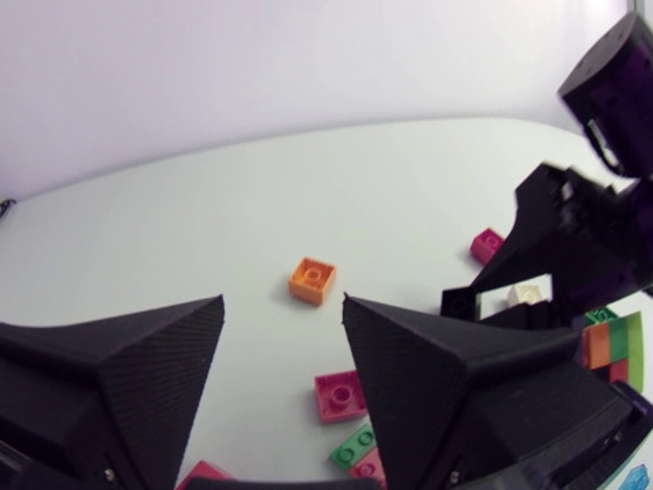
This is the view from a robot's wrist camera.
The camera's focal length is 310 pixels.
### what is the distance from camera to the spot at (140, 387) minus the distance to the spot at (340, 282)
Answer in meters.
-0.227 meters

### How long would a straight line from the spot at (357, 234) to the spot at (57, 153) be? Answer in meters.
0.556 meters

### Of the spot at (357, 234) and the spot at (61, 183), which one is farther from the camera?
The spot at (61, 183)

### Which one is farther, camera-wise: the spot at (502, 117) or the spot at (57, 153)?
The spot at (502, 117)

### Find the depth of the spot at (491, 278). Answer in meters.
0.215 meters

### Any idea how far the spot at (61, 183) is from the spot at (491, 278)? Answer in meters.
0.700 meters

